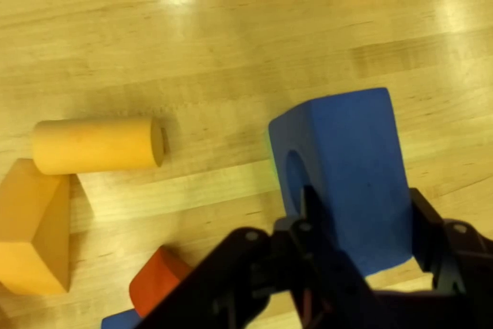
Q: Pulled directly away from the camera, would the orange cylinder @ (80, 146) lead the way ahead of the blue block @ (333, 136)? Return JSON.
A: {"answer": "yes"}
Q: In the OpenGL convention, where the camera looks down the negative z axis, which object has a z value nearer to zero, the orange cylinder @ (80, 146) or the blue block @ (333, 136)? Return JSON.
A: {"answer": "the blue block"}
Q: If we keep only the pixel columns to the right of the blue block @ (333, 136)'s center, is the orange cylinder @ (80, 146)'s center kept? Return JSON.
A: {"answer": "no"}
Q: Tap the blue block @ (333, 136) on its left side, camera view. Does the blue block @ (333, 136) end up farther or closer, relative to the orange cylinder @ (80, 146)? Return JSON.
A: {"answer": "farther"}
